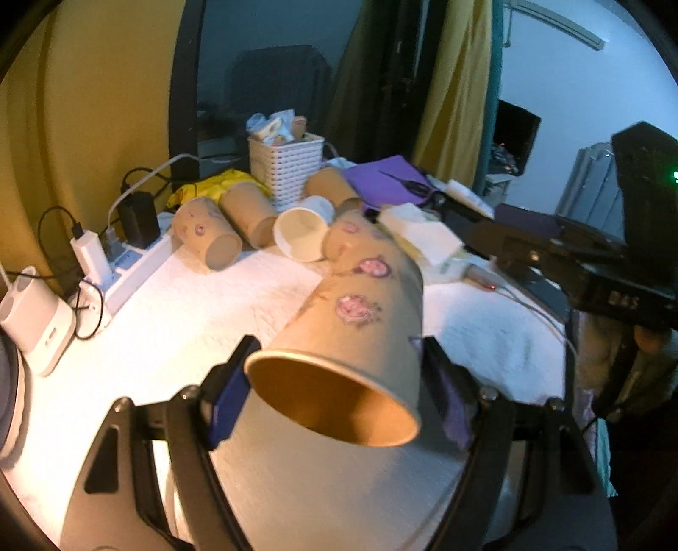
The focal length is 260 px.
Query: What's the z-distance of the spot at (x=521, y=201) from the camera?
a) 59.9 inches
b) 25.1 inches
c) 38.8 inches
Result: a)
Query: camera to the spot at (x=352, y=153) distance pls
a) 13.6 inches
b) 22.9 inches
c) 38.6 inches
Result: c)
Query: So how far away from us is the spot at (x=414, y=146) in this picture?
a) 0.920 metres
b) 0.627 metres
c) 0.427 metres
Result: a)
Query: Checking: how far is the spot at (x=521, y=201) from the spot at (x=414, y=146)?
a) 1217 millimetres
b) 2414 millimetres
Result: a)
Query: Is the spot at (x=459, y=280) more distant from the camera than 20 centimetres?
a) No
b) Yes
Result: b)
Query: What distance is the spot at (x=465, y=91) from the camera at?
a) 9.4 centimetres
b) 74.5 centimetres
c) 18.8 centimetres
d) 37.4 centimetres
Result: b)
